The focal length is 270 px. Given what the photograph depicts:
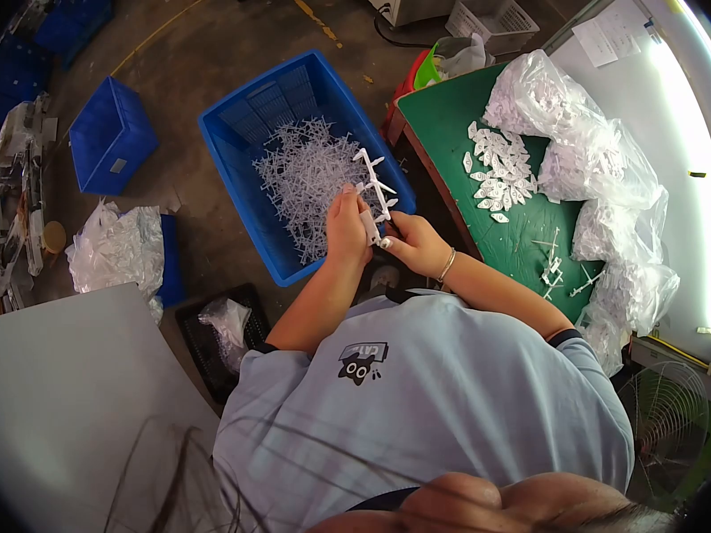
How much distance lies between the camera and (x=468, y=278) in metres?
0.359

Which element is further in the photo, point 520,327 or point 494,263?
point 494,263

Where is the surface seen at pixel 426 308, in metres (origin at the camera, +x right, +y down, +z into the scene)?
(0.081, 0.048, 0.301)

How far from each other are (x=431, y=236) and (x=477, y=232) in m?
0.336

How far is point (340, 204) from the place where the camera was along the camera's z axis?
376 mm

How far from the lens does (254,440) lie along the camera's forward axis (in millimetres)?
199

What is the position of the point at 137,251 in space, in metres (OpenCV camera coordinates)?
(-1.082, -0.067, 1.035)

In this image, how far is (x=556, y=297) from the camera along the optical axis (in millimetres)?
673

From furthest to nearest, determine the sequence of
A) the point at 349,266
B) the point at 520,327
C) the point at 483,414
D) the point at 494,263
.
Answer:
the point at 494,263, the point at 349,266, the point at 520,327, the point at 483,414

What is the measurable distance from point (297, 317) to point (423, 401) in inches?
9.30

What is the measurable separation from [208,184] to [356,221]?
141.6 centimetres

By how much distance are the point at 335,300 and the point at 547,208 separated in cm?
67.3

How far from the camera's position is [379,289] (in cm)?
136.9

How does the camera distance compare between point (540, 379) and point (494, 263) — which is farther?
point (494, 263)

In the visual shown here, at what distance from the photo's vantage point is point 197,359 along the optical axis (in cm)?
119.8

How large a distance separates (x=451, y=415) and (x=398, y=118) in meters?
0.731

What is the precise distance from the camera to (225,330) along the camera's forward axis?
45.55 inches

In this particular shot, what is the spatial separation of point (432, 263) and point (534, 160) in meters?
0.542

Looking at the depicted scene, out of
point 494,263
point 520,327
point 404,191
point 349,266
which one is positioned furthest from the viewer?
point 404,191

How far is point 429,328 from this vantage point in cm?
26.5

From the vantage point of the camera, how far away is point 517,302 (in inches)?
13.01

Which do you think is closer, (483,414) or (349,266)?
(483,414)

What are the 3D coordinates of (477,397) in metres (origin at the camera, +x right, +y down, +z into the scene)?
(0.105, 0.114, 0.200)
